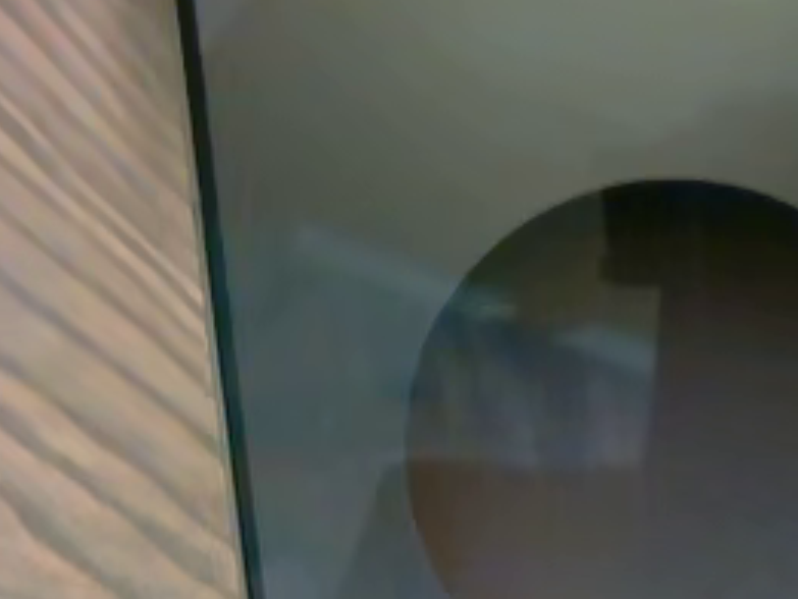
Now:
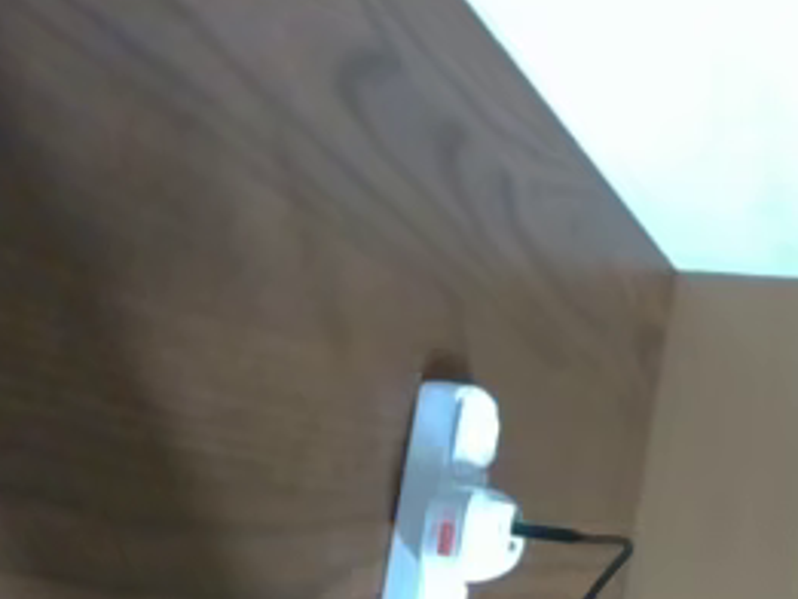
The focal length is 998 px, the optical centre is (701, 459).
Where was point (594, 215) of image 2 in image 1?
hidden
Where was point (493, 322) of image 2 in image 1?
hidden
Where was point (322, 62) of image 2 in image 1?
hidden
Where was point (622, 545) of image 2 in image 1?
out of view
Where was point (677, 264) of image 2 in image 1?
out of view
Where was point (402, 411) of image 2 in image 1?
hidden
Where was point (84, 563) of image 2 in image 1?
out of view
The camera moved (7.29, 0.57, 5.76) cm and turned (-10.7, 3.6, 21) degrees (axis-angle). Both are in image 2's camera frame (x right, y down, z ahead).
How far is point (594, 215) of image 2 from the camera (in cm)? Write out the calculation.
In image 1: hidden, so can't triangulate
Depth ≈ 78.7 cm
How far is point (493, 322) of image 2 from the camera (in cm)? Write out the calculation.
In image 1: hidden, so can't triangulate
Depth ≈ 64.5 cm
